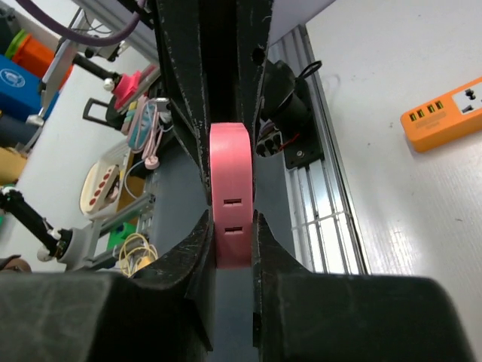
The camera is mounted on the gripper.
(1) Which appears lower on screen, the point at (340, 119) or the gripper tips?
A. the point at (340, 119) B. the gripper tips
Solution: B.
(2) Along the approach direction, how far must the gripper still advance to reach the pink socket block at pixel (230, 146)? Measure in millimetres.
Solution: 7mm.
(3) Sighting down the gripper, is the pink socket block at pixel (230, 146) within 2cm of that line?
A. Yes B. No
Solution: B.
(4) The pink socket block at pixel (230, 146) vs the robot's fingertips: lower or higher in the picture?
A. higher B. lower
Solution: A.
